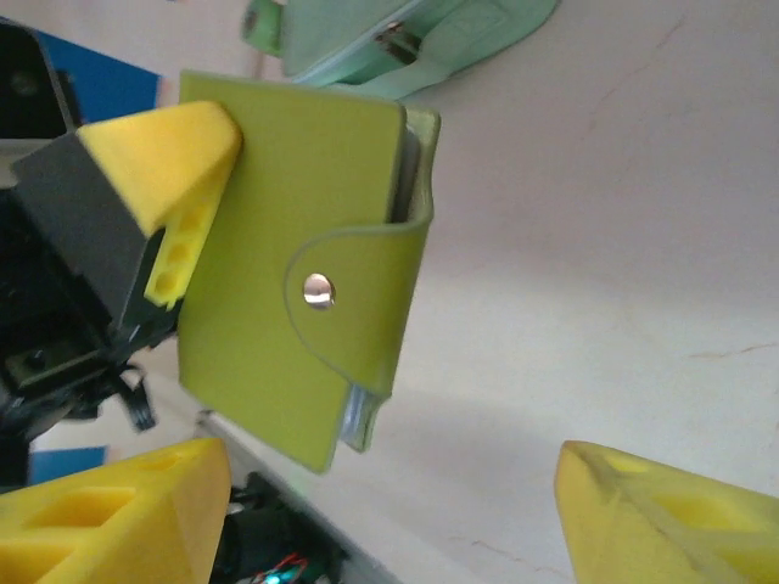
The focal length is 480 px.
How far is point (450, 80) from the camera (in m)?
0.398
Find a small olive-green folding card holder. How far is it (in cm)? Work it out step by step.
Location: (293, 365)
Endpoints: (268, 442), (314, 90)
Apparent size = sqrt((314 - 268)^2 + (442 - 90)^2) = 355 px
Real size ≈ 10.3 cm
Depth = focal length * real size / apparent size = 480 * 10.3 / 355 = 13.9 cm
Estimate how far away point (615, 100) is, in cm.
28.6
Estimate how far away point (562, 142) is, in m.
0.310
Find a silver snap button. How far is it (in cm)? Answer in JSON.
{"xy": [318, 288], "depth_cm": 12.9}
